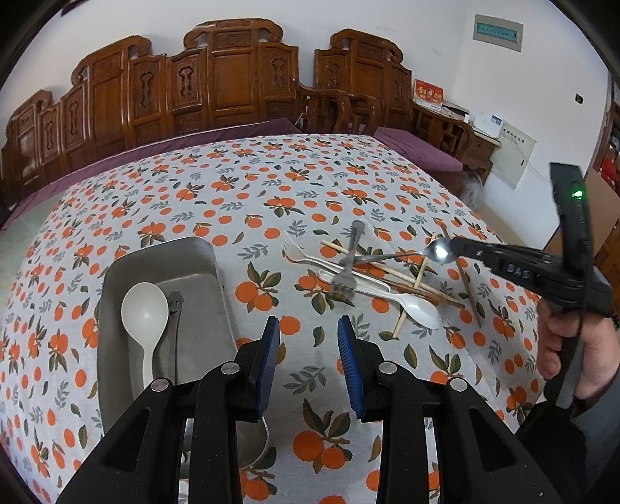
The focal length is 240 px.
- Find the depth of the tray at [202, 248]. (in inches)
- Roughly 8.9in.
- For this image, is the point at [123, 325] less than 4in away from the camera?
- No.
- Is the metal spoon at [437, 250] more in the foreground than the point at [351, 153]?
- Yes.
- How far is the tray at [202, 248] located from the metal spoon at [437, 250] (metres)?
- Roughly 0.247m.
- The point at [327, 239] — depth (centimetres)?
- Roughly 31.9cm.
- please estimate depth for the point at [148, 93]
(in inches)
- Roughly 30.2in.
